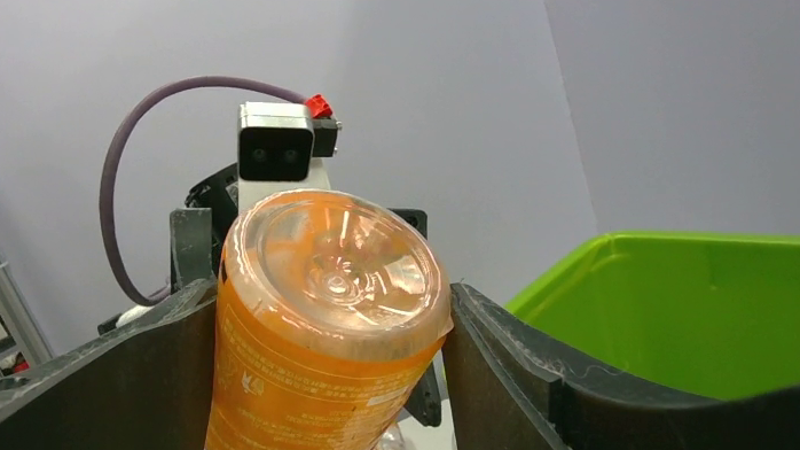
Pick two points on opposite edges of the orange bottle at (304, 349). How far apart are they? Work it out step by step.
True span ≈ 5.2 cm
Edge pixels: (216, 343), (432, 359)
Span in the image = √((432 - 216)² + (359 - 343)²) = 217 px
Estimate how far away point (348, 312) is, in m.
0.112
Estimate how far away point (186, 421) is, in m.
0.109
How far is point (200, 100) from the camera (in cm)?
78.7
